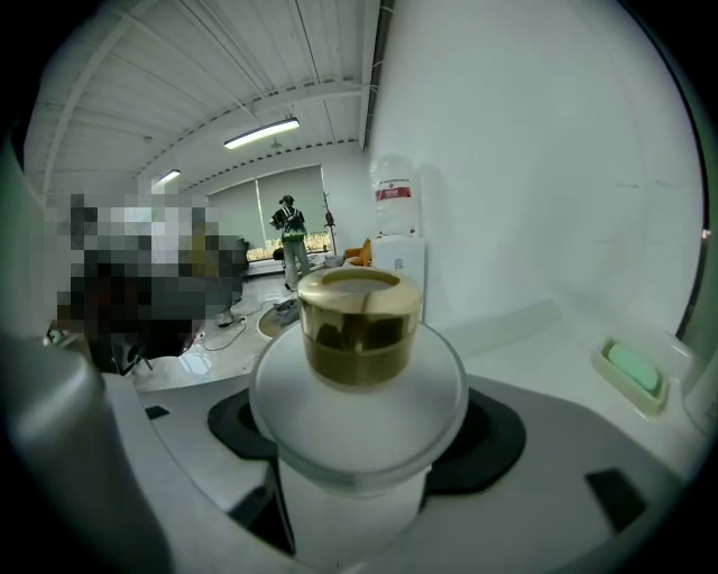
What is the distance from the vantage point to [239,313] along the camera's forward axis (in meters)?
2.215

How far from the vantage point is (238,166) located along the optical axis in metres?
3.151

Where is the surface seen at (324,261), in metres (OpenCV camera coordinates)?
(-0.768, -0.528, 3.574)

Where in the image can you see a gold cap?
[357, 318]

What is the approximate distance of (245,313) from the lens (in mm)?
2198

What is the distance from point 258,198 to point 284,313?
13.339 feet

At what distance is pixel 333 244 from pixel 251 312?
212.0 centimetres

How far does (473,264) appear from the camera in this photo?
21.49 inches

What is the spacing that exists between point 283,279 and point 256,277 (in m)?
1.031

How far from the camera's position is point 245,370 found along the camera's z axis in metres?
1.154

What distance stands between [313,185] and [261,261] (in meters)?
2.343

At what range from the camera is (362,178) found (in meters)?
3.420

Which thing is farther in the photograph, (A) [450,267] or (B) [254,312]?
(B) [254,312]

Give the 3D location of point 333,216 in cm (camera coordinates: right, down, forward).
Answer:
(-60.9, -158.1, 367.3)

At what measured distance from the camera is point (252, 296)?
2.876 metres

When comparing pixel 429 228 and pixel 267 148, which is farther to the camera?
pixel 267 148

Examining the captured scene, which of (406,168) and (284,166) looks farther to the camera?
(284,166)

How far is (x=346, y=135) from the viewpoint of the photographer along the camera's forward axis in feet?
9.295
